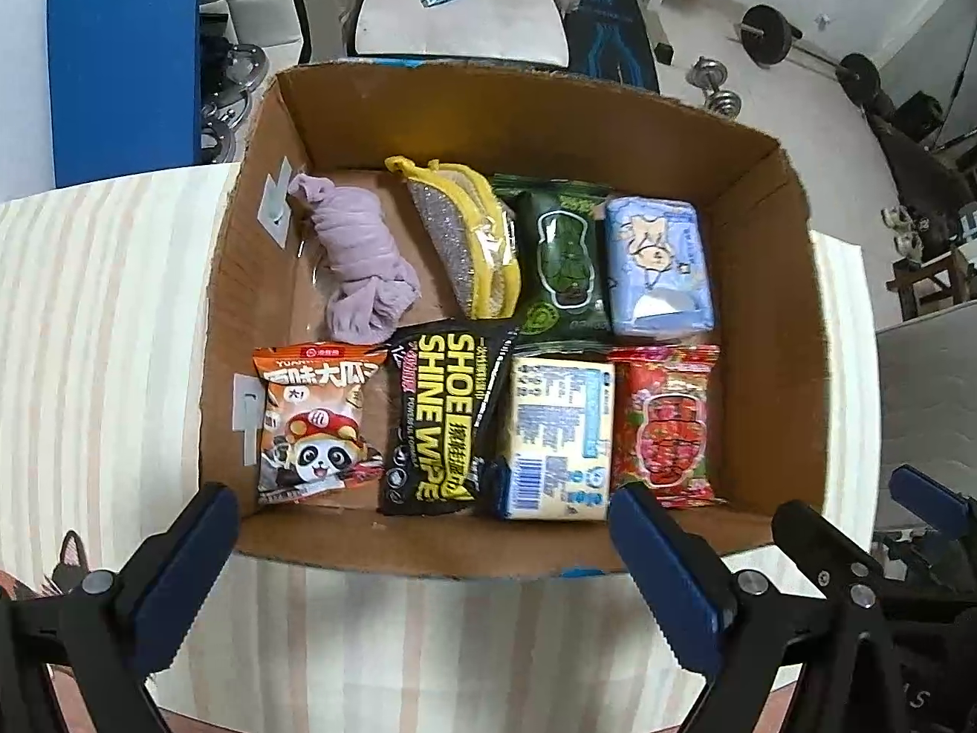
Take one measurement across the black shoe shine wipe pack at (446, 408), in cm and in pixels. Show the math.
True span ≈ 11.0 cm
Endpoints: (441, 513), (451, 320)
Apparent span = √((451 − 441)² + (513 − 320)²) = 193 px
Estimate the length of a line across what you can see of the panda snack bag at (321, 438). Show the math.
True span ≈ 8.5 cm
Endpoints: (318, 343), (324, 494)
Apparent span = √((324 − 318)² + (494 − 343)²) = 151 px
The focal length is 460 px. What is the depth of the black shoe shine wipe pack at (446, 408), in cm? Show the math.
Distance = focal length × true span / apparent span = 460 × 11.0 / 193 = 26.2 cm
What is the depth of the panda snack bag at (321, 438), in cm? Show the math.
Distance = focal length × true span / apparent span = 460 × 8.5 / 151 = 25.9 cm
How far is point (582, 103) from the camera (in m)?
0.224
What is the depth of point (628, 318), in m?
0.261
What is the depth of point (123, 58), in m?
0.500
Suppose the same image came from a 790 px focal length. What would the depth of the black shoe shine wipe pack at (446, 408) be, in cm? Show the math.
Distance = focal length × true span / apparent span = 790 × 11.0 / 193 = 45.0 cm
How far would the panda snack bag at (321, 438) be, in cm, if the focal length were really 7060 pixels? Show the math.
Distance = focal length × true span / apparent span = 7060 × 8.5 / 151 = 397.4 cm
